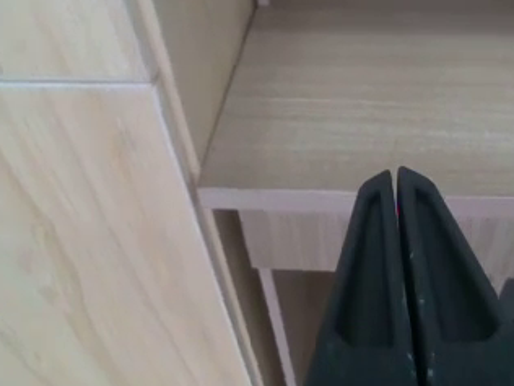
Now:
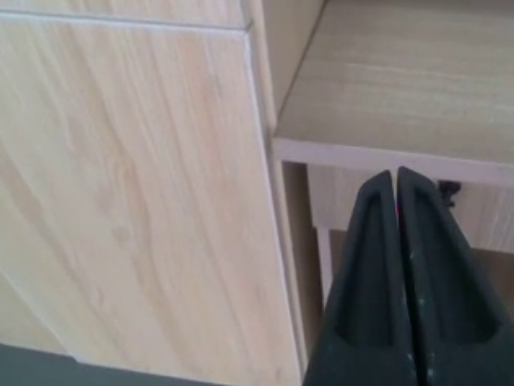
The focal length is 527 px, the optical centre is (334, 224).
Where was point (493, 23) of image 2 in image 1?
[419, 43]
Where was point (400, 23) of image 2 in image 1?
[325, 50]
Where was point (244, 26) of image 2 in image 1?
[150, 79]
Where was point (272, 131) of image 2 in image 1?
[196, 179]
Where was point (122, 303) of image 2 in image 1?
[62, 360]
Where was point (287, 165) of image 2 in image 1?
[217, 212]
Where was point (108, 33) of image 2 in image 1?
[1, 95]
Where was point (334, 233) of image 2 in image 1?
[277, 272]
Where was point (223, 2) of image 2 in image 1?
[123, 56]
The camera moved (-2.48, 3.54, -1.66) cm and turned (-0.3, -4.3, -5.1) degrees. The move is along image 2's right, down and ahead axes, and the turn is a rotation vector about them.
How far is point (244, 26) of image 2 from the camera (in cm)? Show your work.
Match in image 1: (150, 79)
Lens distortion: small
Corrected for the turn = (150, 79) rotated by (0.3, 4.3, 5.1) degrees = (206, 66)
Disparity in y = 66 − 26 = 40 px
Pixels from centre = 66 − 224 = -158 px
Depth = (focal length × move down − pixels from centre × move ahead) / disparity = (527 × 3.54 − (-158) × (-1.66)) / 40 = (1865.58 − 262.28) / 40 = 1603.3 / 40 = 40.1 cm
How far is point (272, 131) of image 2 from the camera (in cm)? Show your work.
Match in image 1: (196, 179)
Lens distortion: small
Corrected for the turn = (196, 179) rotated by (0.3, 4.3, 5.1) degrees = (242, 167)
Disparity in y = 167 − 131 = 36 px
Pixels from centre = 167 − 224 = -57 px
Depth = (focal length × move down − pixels from centre × move ahead) / disparity = (527 × 3.54 − (-57) × (-1.66)) / 36 = (1865.58 − 94.62) / 36 = 1770.96 / 36 = 49.2 cm
